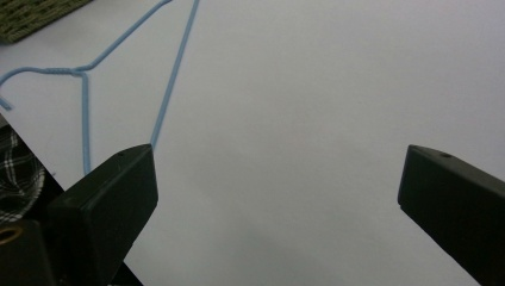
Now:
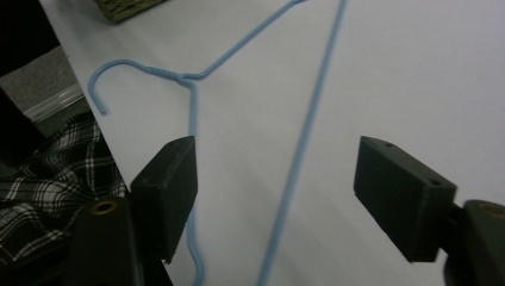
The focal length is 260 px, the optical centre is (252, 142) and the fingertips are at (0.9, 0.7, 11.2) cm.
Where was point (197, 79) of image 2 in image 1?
[87, 69]
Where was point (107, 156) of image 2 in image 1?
[26, 154]
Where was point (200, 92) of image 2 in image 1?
[91, 79]
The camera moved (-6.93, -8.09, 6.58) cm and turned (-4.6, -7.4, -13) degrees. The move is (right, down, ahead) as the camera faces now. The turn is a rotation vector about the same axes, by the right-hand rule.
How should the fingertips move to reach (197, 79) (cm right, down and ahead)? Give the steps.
Match in image 1: (87, 69)
Lens distortion: small
With the camera's turn undone = (87, 69) rotated by (4.6, 7.4, 13) degrees = (148, 21)
Shift in y = 21 - 79 = -58 px
Pixels from centre = 21 - 142 = -121 px
Depth = (focal length · move down - pixels from centre · move ahead) / shift = (260 · (-8.09) - (-121) · 6.58) / (-58) = (-2103.4 - (-796.18)) / (-58) = -1307.22 / (-58) = 22.5 cm
Right of the camera = (x - centre x) · depth / focal length = (197 - 252) · 22.5 / 260 = -4.8 cm
Down from the camera = (y - centre y) · depth / focal length = (79 - 142) · 22.5 / 260 = -5.5 cm
From the fingertips = (right, down, depth) - fingertips = (-4.8, -5.5, 22.5) - (0.9, 0.7, 11.2) = (-5.7, -6.2, 11.3) cm
Between the fingers? no
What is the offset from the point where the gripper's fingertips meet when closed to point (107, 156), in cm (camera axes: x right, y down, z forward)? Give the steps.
Match in image 1: (26, 154)
Lens distortion: small
With the camera's turn undone = (26, 154) rotated by (4.6, 7.4, 13) degrees = (83, 90)
Shift in y = 90 - 156 = -66 px
Pixels from centre = 90 - 142 = -52 px
Depth = (focal length · move down - pixels from centre · move ahead) / shift = (260 · (-8.09) - (-52) · 6.58) / (-66) = (-2103.4 - (-342.16)) / (-66) = -1761.24 / (-66) = 26.7 cm
Right of the camera = (x - centre x) · depth / focal length = (107 - 252) · 26.7 / 260 = -14.9 cm
Down from the camera = (y - centre y) · depth / focal length = (156 - 142) · 26.7 / 260 = 1.4 cm
From the fingertips = (right, down, depth) - fingertips = (-14.9, 1.4, 26.7) - (0.9, 0.7, 11.2) = (-15.8, 0.7, 15.5) cm
Between the fingers? no
